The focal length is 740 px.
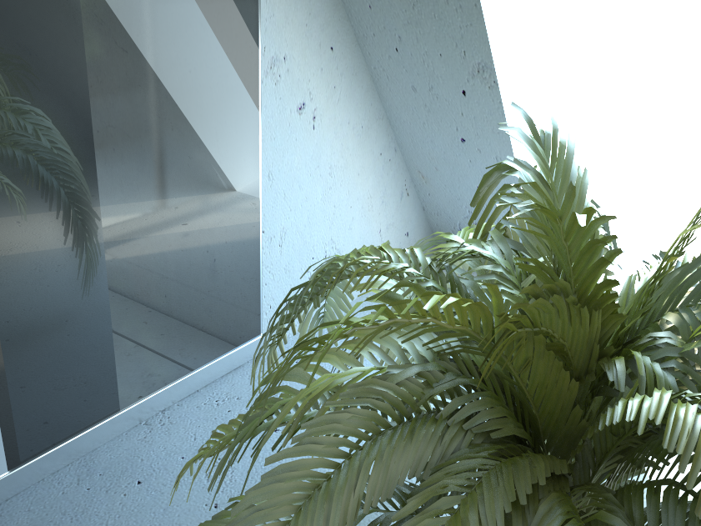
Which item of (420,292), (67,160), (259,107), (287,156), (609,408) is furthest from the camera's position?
(287,156)

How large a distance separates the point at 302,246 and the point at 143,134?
68 centimetres

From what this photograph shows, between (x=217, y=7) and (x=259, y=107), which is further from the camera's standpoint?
(x=259, y=107)

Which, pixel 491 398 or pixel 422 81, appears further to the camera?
pixel 422 81

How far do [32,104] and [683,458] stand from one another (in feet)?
3.93

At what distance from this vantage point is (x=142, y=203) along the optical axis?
1.61 meters

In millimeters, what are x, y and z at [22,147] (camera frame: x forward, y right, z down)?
(1346, -596, -209)

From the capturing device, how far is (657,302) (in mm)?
933

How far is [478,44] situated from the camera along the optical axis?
184cm

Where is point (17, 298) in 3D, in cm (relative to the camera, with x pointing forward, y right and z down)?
(142, -64, 7)

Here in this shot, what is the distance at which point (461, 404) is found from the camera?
89cm

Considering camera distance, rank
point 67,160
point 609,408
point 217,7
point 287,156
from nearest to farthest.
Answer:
point 609,408
point 67,160
point 217,7
point 287,156

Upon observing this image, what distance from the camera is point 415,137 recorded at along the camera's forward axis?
2.32m

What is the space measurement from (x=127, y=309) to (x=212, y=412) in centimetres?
36

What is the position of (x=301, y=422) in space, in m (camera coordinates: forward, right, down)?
(1.05, -0.07, 0.23)

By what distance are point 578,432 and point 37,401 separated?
1.10 meters

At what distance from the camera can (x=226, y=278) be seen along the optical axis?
1899mm

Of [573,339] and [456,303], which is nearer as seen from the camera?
[456,303]

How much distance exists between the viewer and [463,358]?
94 cm

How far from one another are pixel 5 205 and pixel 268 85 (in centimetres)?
73

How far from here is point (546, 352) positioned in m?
0.85

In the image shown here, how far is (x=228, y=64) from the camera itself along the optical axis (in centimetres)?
171

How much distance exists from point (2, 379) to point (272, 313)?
80 cm
